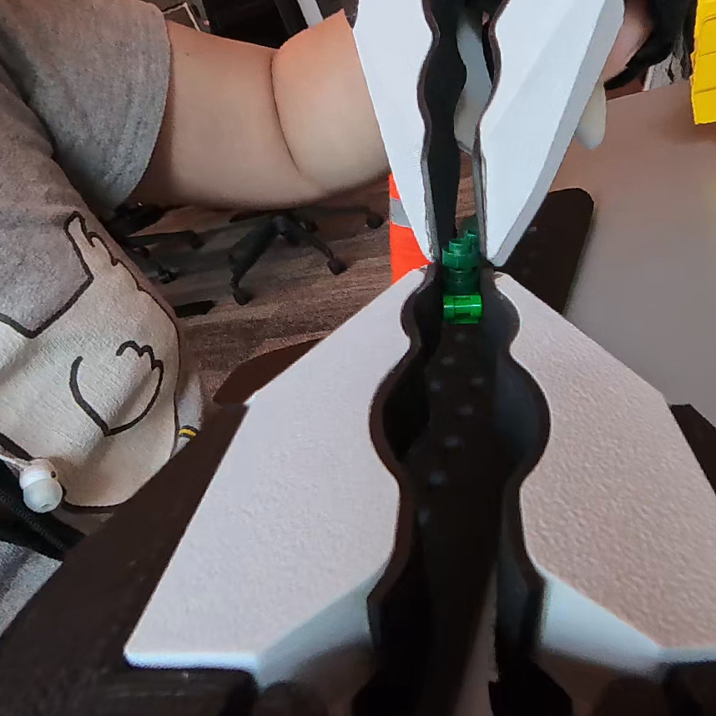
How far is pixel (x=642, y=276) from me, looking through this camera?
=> The camera is 14.8 in from pixel (x=642, y=276).
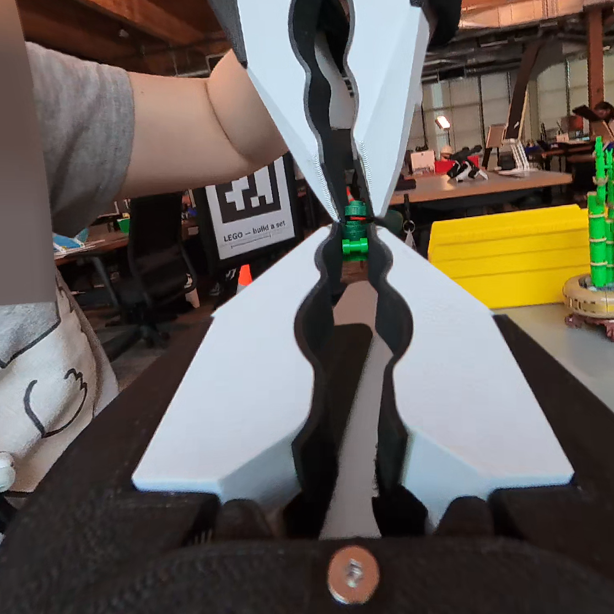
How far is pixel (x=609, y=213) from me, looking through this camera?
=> The camera is 17.1 in from pixel (x=609, y=213).
